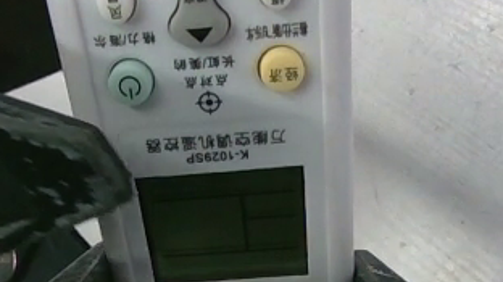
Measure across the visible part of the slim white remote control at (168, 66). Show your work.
Actual size: about 4.7 cm
Endpoints: (64, 68), (349, 65)
Apparent size = sqrt((349 - 64)^2 + (68 - 65)^2) = 285 px
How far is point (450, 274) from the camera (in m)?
0.253
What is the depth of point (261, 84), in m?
0.105
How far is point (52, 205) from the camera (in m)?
0.089
